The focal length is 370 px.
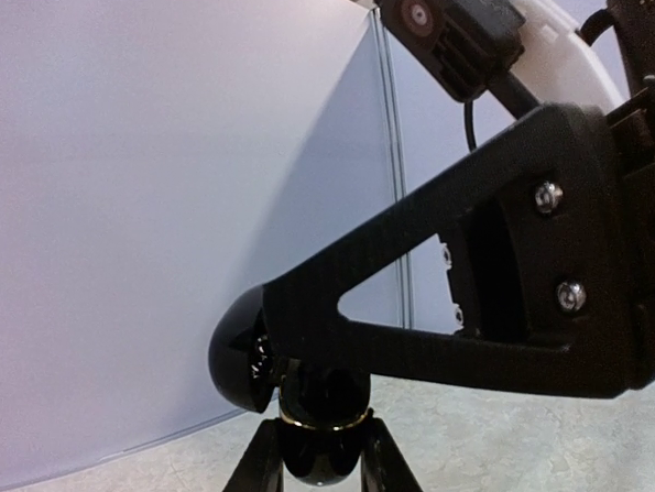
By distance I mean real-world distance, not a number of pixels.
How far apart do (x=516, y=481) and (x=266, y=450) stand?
1.562 feet

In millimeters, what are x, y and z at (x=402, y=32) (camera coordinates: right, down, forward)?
(27, -76, 118)

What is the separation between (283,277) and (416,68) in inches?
39.02

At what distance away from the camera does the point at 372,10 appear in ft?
3.061

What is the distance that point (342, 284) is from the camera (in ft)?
0.242

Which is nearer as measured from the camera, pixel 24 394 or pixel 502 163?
pixel 502 163

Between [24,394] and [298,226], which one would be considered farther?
[298,226]

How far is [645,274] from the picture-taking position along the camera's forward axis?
62 millimetres

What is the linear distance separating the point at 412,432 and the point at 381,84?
33.94 inches

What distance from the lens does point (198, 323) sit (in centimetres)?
62.4

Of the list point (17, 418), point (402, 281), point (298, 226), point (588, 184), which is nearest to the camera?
point (588, 184)

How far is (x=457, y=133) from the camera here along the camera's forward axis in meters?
0.858

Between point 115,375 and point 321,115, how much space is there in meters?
0.680

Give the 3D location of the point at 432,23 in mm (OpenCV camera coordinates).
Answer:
(34, -72, 104)

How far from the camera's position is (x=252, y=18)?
677mm

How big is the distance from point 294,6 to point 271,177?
0.426 meters

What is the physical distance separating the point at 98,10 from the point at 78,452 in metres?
0.739

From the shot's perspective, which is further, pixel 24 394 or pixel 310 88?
pixel 310 88

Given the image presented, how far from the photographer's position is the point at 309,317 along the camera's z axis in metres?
0.074

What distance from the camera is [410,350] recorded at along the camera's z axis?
0.231 feet

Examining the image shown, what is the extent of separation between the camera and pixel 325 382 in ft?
0.283

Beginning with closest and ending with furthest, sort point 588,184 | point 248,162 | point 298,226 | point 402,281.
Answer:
point 588,184, point 248,162, point 298,226, point 402,281

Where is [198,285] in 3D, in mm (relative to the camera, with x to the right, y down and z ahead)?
(-224, 69, 625)
